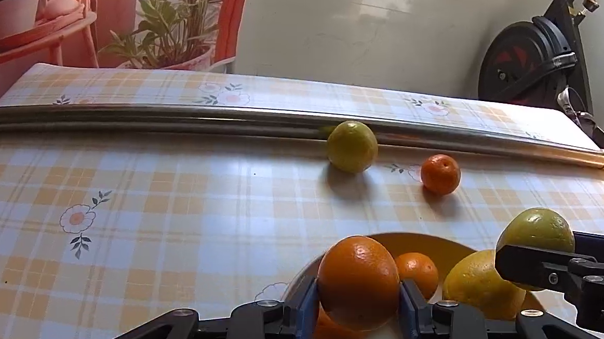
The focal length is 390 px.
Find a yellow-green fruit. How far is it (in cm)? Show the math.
Position in the image: (352, 144)
Endpoints: (352, 121), (352, 173)
Size in pixels = 173 - 121 = 52 px
Physical size ≈ 4.8 cm
Depth = focal length · physical size / size in pixels = 390 · 4.8 / 52 = 36.0 cm
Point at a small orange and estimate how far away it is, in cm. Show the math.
Position in the image: (419, 268)
Endpoints: (400, 256), (436, 286)
Size in pixels = √((436 - 400)² + (286 - 256)²) = 47 px
Physical size ≈ 3.2 cm
Depth = focal length · physical size / size in pixels = 390 · 3.2 / 47 = 26.6 cm
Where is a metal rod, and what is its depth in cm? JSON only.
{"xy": [124, 118], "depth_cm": 32.2}
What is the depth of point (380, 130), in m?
0.40
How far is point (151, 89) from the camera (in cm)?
40.4
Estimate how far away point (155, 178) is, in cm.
30.1
